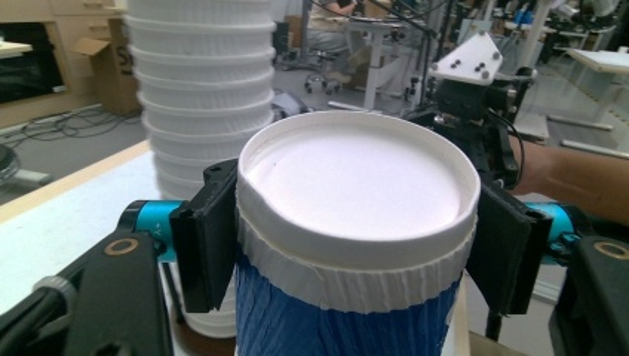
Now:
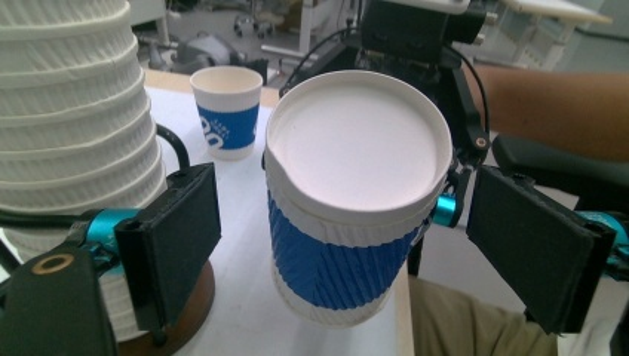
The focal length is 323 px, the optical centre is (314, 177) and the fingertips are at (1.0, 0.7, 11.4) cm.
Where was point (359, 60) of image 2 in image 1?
[436, 120]
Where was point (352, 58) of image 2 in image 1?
[431, 119]
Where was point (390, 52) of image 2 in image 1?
[453, 113]
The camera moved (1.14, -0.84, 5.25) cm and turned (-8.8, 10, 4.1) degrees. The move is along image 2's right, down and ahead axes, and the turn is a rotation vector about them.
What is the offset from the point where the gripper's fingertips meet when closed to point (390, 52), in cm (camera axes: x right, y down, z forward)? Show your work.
Match in image 1: (453, 113)
Lens distortion: small
Without the rotation = (453, 113) rotated by (8.8, -10, -4.1) degrees = (388, 57)
Shift in y = 57 - 52 = 5 px, too small to triangulate
Estimated depth ≈ 17.6 cm
Right of the camera = (x - centre x) × depth / focal length = (390 - 314) × 17.6 / 323 = 4.1 cm
Down from the camera = (y - centre y) × depth / focal length = (52 - 177) × 17.6 / 323 = -6.8 cm
From the fingertips = (right, down, depth) - fingertips = (4.1, -6.8, 17.6) - (1.0, 0.7, 11.4) = (3.1, -7.5, 6.2) cm
Would closing now pinch that exact spot? no
